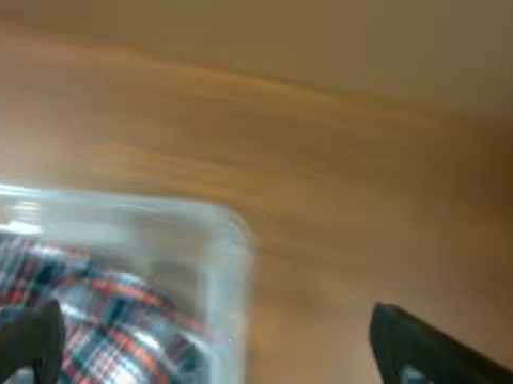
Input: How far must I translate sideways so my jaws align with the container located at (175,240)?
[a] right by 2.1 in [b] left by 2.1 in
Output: [b] left by 2.1 in
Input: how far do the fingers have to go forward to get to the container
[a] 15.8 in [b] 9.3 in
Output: [b] 9.3 in
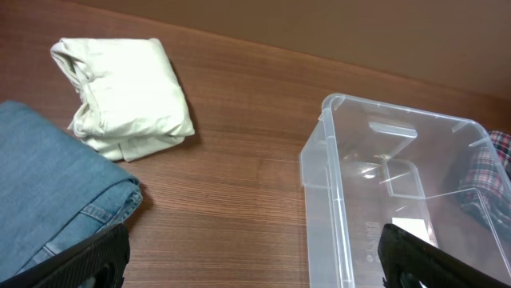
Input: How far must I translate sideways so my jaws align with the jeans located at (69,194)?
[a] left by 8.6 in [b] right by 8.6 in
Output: [a] left by 8.6 in
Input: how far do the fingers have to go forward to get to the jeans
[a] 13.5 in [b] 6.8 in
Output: [b] 6.8 in
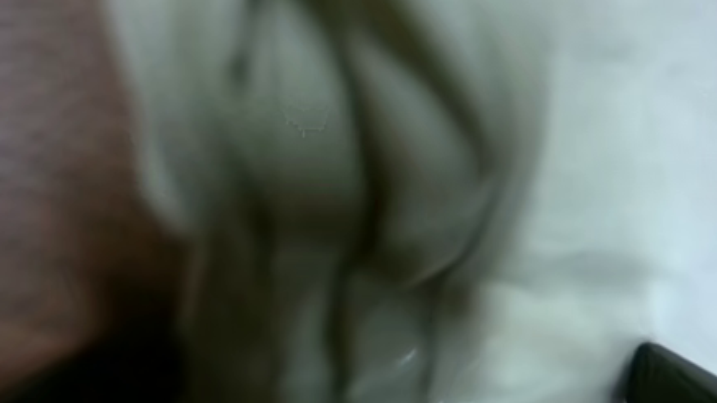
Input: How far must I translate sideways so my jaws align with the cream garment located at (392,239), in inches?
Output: Right by 0.2 in.
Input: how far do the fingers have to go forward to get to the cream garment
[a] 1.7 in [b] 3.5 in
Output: [a] 1.7 in
